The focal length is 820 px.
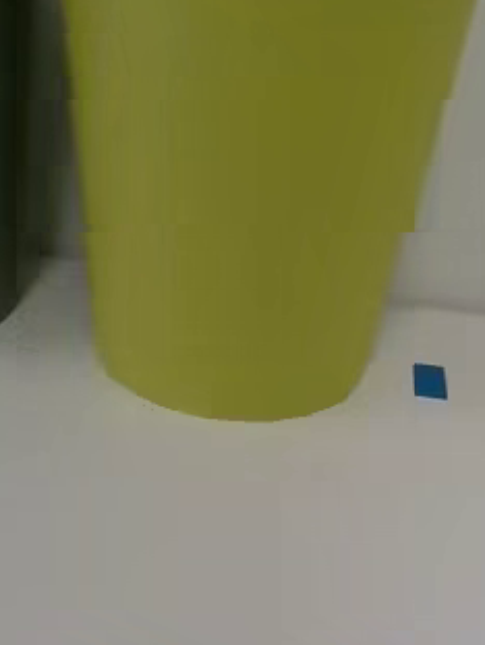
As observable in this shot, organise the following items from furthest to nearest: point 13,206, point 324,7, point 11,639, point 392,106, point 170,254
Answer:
point 13,206, point 170,254, point 392,106, point 324,7, point 11,639

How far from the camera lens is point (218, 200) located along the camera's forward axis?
1.144 ft

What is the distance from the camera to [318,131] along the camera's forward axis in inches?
13.09

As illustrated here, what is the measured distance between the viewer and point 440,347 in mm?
505

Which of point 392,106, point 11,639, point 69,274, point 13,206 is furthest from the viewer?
point 69,274

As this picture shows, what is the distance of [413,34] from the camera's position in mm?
323

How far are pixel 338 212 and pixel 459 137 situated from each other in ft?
0.619

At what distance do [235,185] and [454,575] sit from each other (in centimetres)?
18.3

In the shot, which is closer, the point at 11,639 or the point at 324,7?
the point at 11,639

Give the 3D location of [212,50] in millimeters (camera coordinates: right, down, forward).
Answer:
(-11, -104, 316)

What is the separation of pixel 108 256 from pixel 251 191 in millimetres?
88

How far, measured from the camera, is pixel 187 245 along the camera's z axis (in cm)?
36.3

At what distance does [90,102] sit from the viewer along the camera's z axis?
36.3 centimetres

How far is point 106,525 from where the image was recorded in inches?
12.94

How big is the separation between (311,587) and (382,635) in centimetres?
3.3

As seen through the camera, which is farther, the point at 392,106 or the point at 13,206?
the point at 13,206

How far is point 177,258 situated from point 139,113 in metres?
0.065

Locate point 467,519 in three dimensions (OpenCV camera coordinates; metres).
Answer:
(0.100, 0.087, 0.355)

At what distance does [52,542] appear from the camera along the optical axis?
31.7cm

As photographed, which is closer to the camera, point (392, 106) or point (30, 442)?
point (392, 106)

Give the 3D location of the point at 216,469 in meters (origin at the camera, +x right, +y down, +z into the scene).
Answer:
(-0.012, 0.068, 0.370)

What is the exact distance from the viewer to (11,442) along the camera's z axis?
37.3 cm

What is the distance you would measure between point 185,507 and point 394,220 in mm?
163
